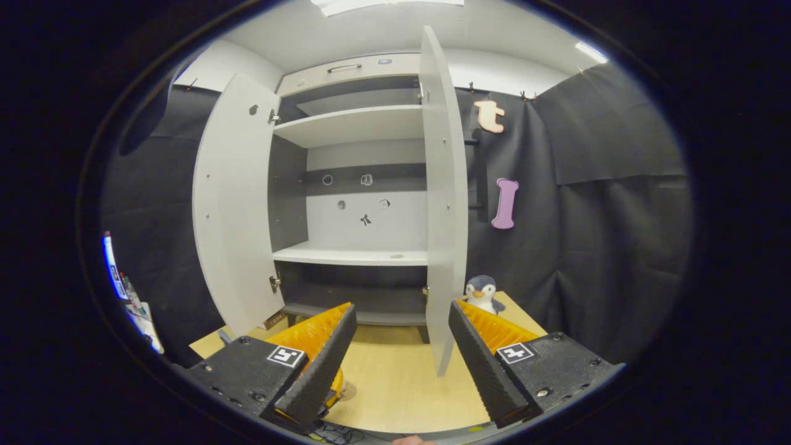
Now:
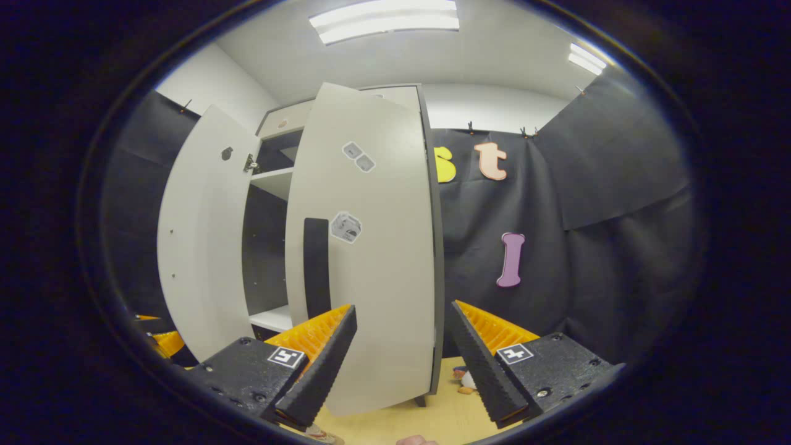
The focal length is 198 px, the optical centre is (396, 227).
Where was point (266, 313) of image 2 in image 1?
[288, 249]
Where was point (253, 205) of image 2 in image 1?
[276, 151]
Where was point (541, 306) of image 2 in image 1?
[533, 253]
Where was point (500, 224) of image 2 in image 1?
[496, 171]
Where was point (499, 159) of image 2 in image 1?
[497, 115]
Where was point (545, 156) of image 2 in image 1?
[542, 117]
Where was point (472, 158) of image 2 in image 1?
[472, 112]
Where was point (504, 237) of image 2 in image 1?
[499, 182]
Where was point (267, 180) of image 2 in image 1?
[288, 129]
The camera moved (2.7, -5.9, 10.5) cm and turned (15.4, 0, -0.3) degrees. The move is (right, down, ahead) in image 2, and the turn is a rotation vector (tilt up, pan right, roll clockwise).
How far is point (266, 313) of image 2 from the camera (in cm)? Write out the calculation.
Match in image 1: (288, 249)
Lens distortion: too large to triangulate
Estimated depth ≈ 45.5 cm
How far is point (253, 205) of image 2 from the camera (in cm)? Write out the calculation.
Match in image 1: (276, 151)
Lens distortion: too large to triangulate
Estimated depth ≈ 45.6 cm
